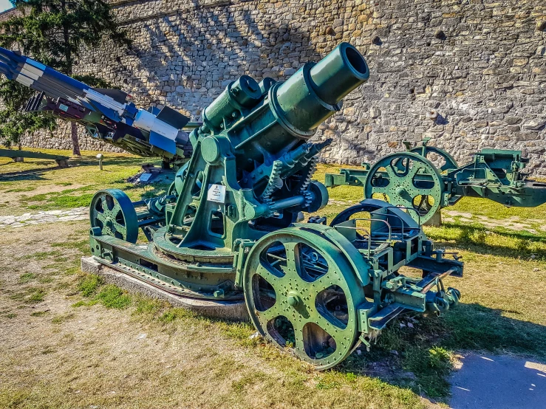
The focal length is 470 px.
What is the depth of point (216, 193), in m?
4.371
